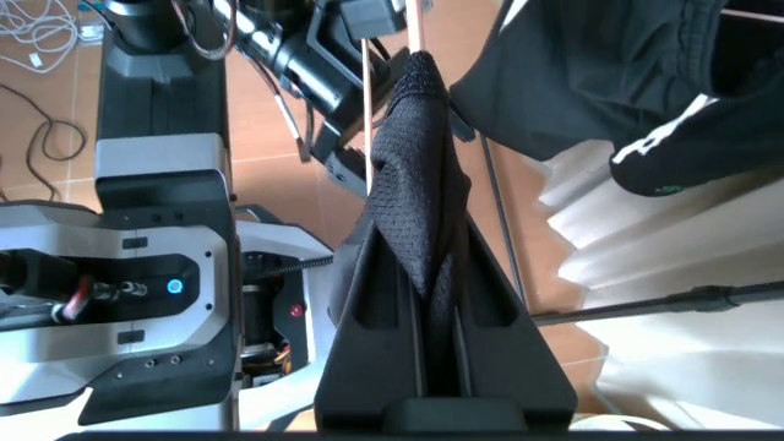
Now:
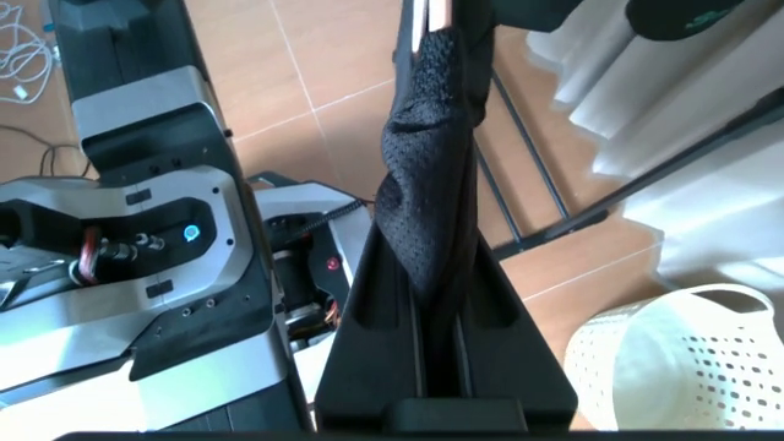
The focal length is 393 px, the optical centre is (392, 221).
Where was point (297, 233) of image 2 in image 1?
[270, 272]
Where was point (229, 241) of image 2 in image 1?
[208, 306]
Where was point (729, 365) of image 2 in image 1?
out of view
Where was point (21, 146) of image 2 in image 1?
[19, 111]
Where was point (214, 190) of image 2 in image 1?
[207, 254]
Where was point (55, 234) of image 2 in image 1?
[54, 283]
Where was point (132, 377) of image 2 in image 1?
[81, 421]
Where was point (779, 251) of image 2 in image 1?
[700, 401]
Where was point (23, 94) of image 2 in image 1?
[37, 63]
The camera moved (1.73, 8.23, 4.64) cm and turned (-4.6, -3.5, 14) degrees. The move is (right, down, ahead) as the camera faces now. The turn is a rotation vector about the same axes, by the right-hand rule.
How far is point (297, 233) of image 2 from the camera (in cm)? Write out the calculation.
Match in image 1: (270, 272)
Lens distortion: small
Without the rotation = (270, 272) rotated by (4.6, 3.5, -14) degrees = (308, 264)
Parallax in y = 264 - 233 = 31 px
Pixels from centre = 264 - 221 = 43 px
Depth = (focal length × move down - pixels from centre × move ahead) / parallax = (393 × 8.23 - 43 × 4.64) / 31 = (3234.39 - 199.52) / 31 = 3034.87 / 31 = 97.9 cm
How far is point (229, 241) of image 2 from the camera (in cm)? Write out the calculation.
Match in image 1: (208, 306)
Lens distortion: small
Without the rotation = (208, 306) rotated by (4.6, 3.5, -14) degrees = (260, 309)
Parallax in y = 309 - 241 = 68 px
Pixels from centre = 309 - 221 = 88 px
Depth = (focal length × move down - pixels from centre × move ahead) / parallax = (393 × 8.23 - 88 × 4.64) / 68 = (3234.39 - 408.32) / 68 = 2826.07 / 68 = 41.6 cm
